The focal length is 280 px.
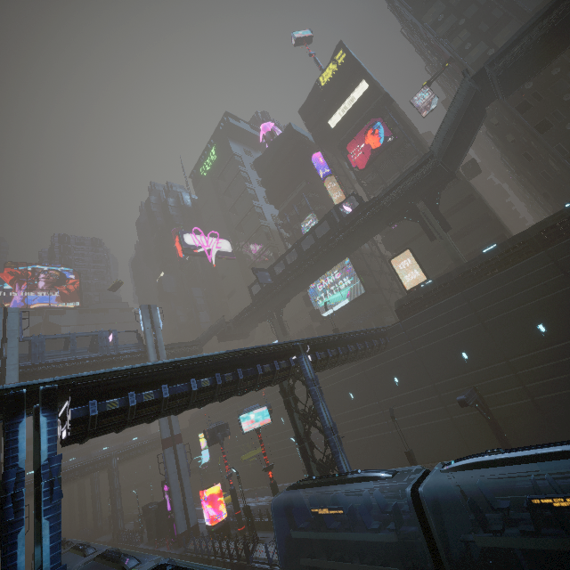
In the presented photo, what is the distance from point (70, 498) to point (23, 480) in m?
96.1

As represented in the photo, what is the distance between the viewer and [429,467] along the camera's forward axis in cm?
2439

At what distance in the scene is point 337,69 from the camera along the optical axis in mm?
46562

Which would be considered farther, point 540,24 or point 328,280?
point 328,280

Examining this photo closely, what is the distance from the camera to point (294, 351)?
18.6 metres

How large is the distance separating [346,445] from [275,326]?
1887cm

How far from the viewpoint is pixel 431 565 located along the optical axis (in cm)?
869

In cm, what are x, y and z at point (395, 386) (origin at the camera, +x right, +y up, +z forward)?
(1077, -991, 2769)

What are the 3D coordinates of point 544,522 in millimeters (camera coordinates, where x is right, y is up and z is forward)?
(7430, -6793, 8156)

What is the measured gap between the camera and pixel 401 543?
11.4 metres

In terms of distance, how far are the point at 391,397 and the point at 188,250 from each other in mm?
52799

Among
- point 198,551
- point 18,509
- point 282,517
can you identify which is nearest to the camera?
point 18,509

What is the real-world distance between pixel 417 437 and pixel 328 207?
38.5 meters

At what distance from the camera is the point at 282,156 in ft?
181

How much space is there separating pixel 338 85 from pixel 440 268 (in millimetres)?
34144

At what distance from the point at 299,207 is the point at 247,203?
22460 mm

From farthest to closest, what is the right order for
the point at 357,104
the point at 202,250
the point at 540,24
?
the point at 202,250 → the point at 357,104 → the point at 540,24

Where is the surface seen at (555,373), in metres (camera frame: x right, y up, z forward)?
(18.61, -6.10, 19.62)

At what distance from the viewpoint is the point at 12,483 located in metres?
8.51

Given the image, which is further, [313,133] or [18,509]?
[313,133]

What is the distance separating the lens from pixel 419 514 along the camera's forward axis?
935cm

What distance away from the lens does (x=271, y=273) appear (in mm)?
41594

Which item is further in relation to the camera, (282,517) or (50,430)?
(282,517)
